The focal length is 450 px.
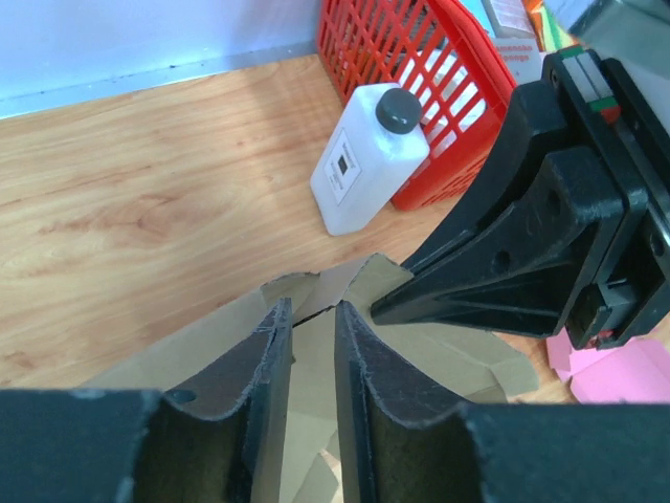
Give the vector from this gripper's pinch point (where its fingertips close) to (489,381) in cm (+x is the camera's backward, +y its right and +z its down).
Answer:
(-15.7, 11.1, 6.9)

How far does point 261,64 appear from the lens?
556 millimetres

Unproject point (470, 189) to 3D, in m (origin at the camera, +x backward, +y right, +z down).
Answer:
(-0.171, 0.050, -0.023)

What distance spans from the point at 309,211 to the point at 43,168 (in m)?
0.27

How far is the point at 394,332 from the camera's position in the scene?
0.777ft

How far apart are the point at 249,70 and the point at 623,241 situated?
504mm

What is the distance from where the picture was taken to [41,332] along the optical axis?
1.255ft

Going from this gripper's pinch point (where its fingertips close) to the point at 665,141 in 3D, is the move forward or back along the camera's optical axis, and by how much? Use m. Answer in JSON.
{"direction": "back", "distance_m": 0.033}

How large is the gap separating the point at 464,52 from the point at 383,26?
123 millimetres

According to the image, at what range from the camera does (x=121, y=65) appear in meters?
0.49

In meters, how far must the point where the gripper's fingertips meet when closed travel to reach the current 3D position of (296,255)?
0.33

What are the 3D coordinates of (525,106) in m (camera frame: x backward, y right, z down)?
(-0.137, 0.056, -0.043)

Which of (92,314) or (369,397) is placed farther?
(92,314)

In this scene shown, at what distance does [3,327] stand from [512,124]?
42.5 cm

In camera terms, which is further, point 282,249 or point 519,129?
point 282,249

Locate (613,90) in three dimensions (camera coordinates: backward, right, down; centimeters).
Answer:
(-13.1, 7.9, -4.6)

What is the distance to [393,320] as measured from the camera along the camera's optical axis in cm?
21.3

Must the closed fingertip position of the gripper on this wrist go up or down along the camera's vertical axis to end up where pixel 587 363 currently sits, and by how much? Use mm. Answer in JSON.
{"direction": "down", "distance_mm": 112}

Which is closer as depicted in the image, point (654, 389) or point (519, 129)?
point (519, 129)

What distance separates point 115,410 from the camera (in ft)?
0.10

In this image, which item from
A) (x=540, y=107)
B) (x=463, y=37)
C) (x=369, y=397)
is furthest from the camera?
(x=463, y=37)

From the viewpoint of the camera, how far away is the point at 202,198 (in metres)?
0.47

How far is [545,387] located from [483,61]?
0.37 m

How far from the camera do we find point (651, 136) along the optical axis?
11.8 centimetres

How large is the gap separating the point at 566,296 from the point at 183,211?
387mm

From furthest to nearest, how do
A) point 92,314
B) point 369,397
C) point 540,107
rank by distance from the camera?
point 92,314, point 540,107, point 369,397

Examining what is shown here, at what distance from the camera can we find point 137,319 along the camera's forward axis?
1.348ft
